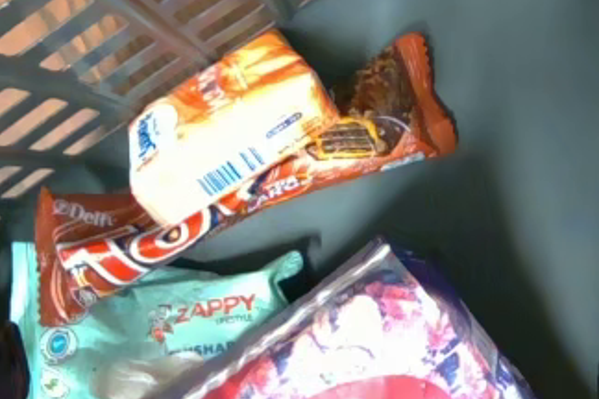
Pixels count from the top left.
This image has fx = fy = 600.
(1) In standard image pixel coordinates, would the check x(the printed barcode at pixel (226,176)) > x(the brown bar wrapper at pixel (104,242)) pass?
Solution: yes
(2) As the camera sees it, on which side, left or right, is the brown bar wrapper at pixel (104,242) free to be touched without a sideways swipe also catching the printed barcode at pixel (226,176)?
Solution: left
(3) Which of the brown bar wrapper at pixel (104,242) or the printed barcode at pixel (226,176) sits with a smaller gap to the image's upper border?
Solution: the printed barcode
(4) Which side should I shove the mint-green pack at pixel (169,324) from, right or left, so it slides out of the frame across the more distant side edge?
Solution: left
